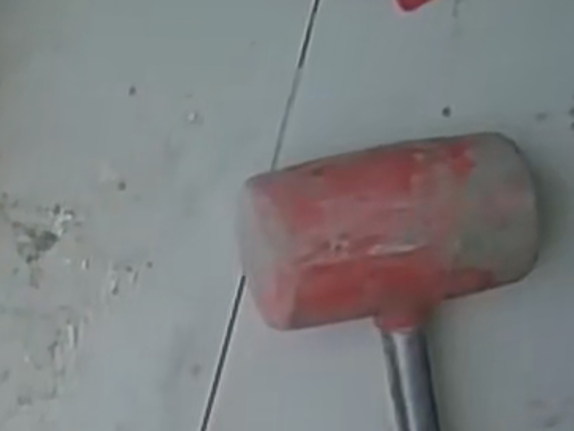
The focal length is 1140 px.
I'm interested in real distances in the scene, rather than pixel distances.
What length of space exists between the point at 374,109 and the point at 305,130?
0.121 ft

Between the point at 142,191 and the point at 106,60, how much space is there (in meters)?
0.064

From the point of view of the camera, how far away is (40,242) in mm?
515

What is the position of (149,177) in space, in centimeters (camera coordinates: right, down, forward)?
(-6.4, -1.8, 52.8)

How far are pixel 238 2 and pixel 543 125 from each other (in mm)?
164

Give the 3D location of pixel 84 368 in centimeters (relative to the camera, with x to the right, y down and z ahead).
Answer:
(-9.3, 7.0, 51.5)

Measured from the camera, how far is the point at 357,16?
0.558 metres

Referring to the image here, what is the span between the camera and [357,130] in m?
0.554

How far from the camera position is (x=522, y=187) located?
49.6cm

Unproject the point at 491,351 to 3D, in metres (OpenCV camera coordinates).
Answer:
(0.099, 0.066, 0.562)

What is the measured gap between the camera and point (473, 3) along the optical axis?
1.875 feet

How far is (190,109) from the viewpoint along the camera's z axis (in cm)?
53.5

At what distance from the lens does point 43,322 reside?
512 mm

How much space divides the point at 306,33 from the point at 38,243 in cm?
16.3

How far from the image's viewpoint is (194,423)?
20.77 inches

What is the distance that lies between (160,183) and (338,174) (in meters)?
0.090

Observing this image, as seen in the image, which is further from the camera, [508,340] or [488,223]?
[508,340]

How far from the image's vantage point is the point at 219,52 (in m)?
0.542

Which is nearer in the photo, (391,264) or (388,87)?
(391,264)

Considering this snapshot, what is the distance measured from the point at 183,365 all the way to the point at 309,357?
0.193 feet

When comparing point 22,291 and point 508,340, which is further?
point 508,340
